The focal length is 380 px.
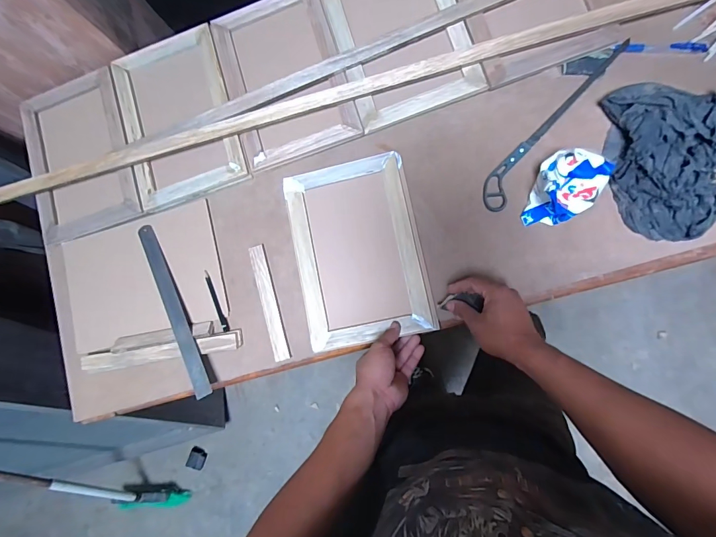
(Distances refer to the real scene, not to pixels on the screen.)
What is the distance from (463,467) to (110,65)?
89.5 cm

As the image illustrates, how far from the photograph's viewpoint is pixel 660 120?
538 mm

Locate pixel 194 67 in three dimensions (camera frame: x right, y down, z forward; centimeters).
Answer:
(-29.8, -36.7, 69.5)

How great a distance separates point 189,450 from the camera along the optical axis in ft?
4.654

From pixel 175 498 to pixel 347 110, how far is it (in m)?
1.486

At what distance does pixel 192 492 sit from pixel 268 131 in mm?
1400

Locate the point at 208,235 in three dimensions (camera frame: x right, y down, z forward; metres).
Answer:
(-0.267, -0.058, 0.676)

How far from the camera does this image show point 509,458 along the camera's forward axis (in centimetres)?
35.4

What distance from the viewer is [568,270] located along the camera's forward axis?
584mm

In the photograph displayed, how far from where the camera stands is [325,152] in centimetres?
66.2

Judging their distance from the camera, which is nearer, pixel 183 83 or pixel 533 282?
pixel 533 282

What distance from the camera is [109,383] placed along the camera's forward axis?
2.199ft

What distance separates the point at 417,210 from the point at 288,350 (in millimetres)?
317

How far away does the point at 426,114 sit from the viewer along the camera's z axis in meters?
0.639

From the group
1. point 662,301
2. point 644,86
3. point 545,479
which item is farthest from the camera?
point 662,301

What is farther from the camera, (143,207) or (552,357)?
(143,207)

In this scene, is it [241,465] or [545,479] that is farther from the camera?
[241,465]

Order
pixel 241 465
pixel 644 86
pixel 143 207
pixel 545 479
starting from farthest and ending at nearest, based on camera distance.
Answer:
pixel 241 465, pixel 143 207, pixel 644 86, pixel 545 479

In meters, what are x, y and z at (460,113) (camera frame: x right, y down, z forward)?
(0.171, -0.260, 0.636)

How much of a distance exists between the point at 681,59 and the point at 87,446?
189.2 cm

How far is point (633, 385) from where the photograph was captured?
4.087 ft

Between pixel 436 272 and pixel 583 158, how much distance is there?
263mm

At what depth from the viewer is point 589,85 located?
23.60 inches
